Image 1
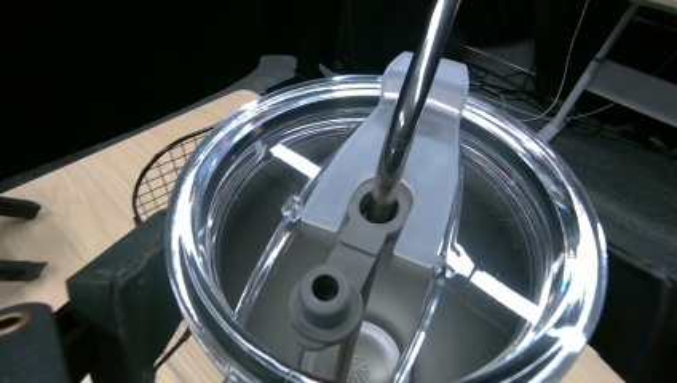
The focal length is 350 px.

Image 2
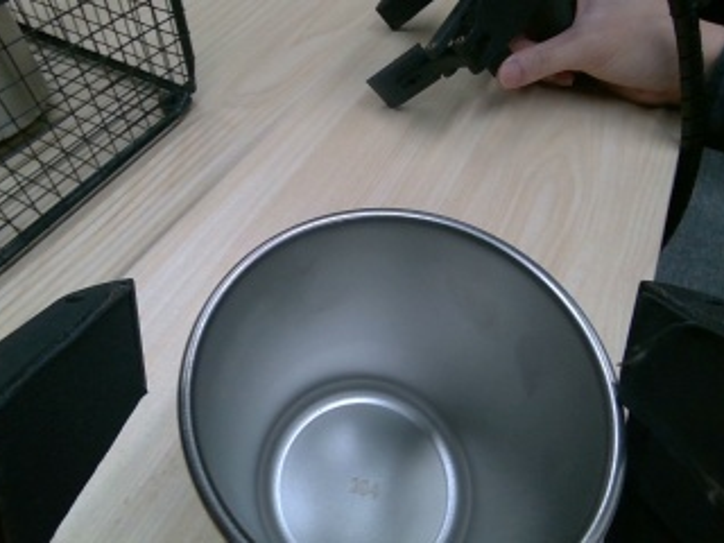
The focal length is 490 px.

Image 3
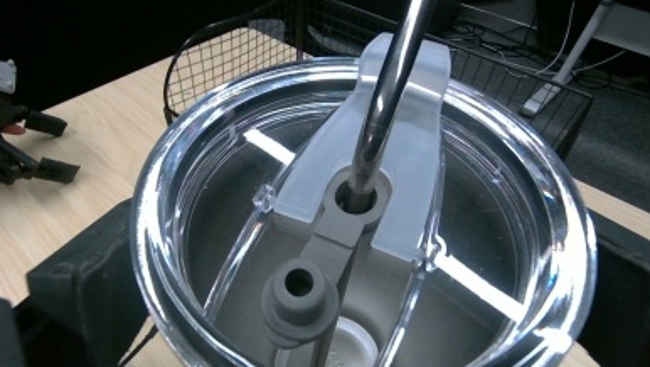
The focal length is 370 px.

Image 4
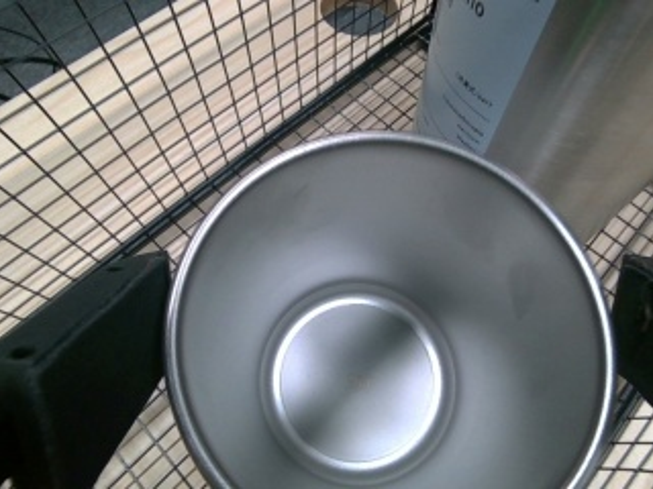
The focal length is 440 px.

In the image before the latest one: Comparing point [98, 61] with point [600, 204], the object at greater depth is point [98, 61].
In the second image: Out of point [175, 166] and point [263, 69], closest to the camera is point [175, 166].
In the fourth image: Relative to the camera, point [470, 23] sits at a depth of 0.1 m.
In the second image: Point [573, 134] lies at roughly 0.3 m from the camera.
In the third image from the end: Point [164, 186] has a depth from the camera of 0.3 m.
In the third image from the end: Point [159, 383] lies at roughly 0.2 m from the camera.
